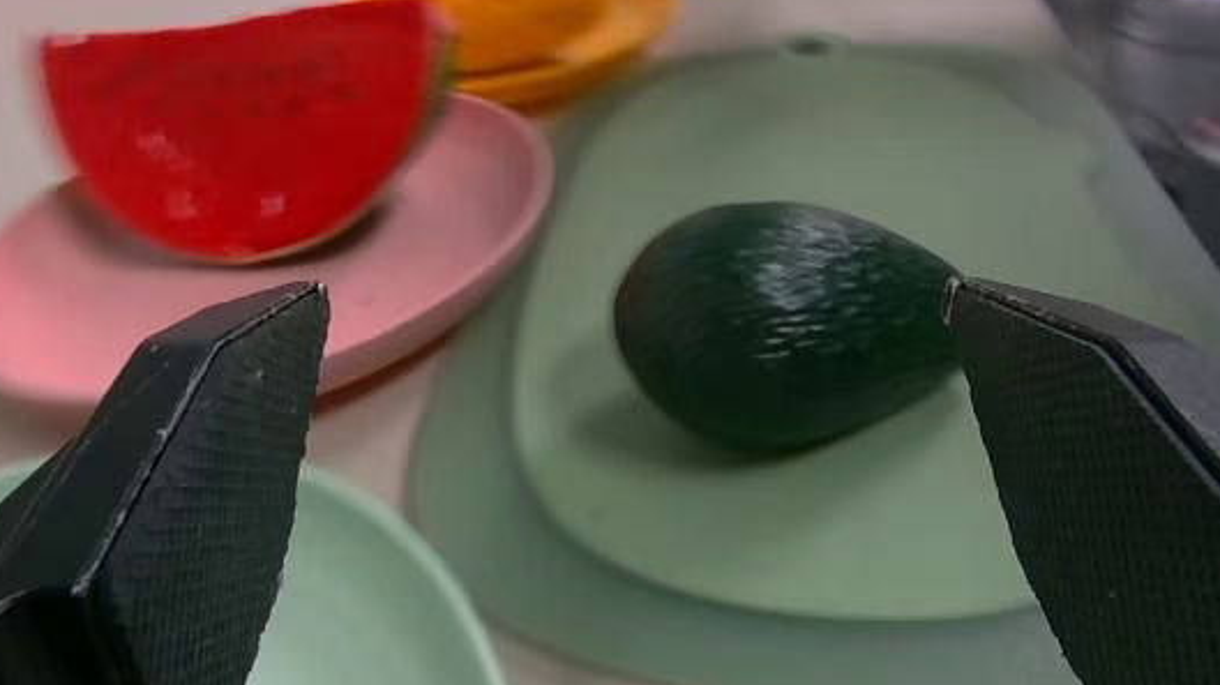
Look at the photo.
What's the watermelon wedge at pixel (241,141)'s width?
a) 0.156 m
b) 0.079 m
b

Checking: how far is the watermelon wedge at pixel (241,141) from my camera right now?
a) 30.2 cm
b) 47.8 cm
a

